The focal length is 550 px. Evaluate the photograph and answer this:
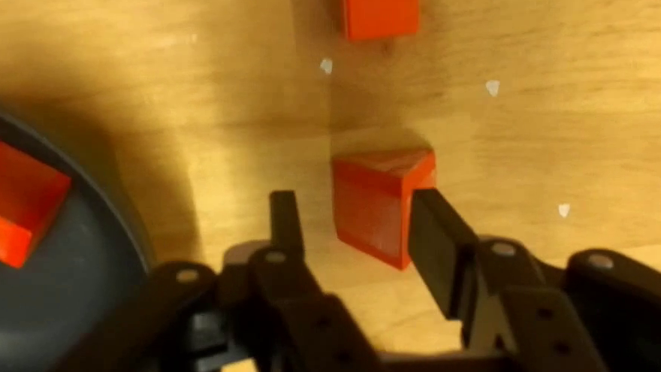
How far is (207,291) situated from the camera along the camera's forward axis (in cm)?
11.1

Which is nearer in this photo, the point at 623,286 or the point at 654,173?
the point at 623,286

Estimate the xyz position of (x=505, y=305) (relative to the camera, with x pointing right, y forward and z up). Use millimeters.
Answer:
(30, 98, -21)

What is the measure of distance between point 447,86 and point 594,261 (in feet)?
0.465

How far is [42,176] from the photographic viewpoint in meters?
0.228

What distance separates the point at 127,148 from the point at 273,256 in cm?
15.3

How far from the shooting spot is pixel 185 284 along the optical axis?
0.365 ft

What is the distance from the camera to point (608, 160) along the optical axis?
0.264m

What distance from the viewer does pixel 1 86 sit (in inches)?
9.43

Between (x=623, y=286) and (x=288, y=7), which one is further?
(x=288, y=7)

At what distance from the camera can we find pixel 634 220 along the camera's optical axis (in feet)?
0.894

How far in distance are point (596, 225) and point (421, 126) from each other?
98mm

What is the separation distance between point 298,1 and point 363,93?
0.156ft

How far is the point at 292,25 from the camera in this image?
24.1cm

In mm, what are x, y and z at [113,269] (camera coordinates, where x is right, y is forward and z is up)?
(-102, 250, -39)

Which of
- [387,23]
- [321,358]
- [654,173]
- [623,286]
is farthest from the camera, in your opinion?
[654,173]

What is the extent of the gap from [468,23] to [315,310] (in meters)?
0.185

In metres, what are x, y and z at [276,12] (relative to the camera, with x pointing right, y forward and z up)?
(-0.024, 0.239, 0.074)

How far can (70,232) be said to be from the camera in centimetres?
24.8

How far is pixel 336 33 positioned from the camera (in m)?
0.242

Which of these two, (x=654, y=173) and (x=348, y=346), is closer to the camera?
(x=348, y=346)

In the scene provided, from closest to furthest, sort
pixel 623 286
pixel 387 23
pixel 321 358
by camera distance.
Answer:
pixel 321 358 → pixel 623 286 → pixel 387 23

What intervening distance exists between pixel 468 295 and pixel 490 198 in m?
0.146
